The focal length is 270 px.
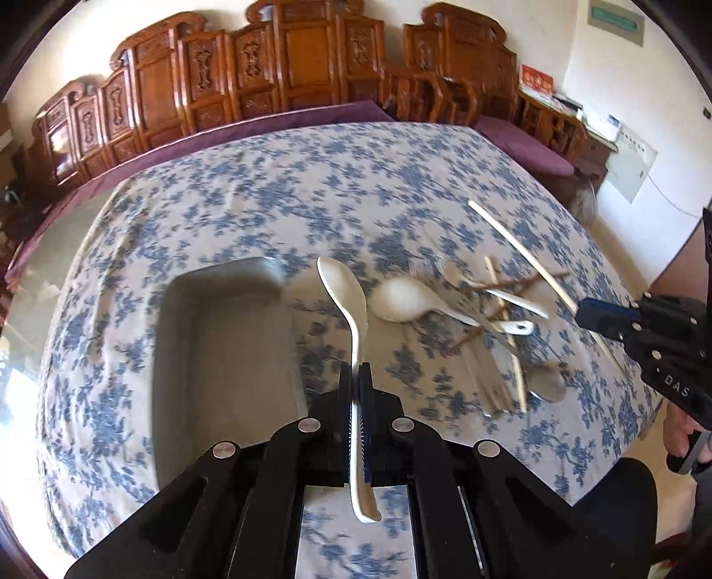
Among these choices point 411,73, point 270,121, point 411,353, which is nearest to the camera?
point 411,353

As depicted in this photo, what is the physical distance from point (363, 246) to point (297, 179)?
191 mm

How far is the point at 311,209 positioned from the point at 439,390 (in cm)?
28.4

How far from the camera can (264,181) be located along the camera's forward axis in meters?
0.412

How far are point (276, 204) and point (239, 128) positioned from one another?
2.760 ft

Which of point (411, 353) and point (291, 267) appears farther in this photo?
point (291, 267)

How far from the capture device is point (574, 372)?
0.234 meters

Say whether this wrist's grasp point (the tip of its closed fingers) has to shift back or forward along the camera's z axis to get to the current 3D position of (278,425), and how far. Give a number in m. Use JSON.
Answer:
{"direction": "forward", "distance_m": 0.077}

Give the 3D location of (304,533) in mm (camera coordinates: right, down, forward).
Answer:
(-40, 180, 155)

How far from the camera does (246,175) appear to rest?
0.426 m

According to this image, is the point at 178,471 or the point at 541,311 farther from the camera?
the point at 541,311

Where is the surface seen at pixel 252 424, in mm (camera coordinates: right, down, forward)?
(-88, 103, 206)

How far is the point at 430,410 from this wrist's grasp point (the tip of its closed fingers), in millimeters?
123

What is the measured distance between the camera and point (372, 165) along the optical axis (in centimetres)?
44.5

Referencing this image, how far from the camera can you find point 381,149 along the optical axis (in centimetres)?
48.8

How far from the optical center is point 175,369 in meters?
0.206

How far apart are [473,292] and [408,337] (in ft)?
0.329

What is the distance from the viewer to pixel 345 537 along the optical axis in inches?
6.12

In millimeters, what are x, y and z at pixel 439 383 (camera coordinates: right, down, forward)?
(76, 72, 232)

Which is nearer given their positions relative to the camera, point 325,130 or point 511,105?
point 325,130

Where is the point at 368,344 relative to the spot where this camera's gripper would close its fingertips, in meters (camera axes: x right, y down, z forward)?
(0.012, 0.004, 0.123)

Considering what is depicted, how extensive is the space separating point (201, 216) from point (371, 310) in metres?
0.303

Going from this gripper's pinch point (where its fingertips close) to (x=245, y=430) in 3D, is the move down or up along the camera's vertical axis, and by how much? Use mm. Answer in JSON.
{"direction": "down", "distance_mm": 74}

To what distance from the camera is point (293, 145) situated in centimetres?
49.6

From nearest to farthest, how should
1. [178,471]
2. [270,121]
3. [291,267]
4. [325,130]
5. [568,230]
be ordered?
[178,471], [291,267], [568,230], [325,130], [270,121]

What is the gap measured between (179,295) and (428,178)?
1.364ft

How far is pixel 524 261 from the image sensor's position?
0.325 meters
